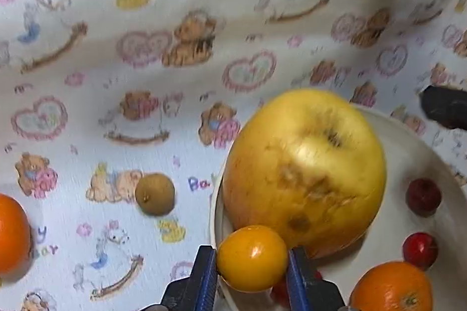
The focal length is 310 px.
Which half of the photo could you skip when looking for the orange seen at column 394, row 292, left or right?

left

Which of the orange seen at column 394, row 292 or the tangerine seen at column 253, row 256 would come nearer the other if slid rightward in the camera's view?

the tangerine

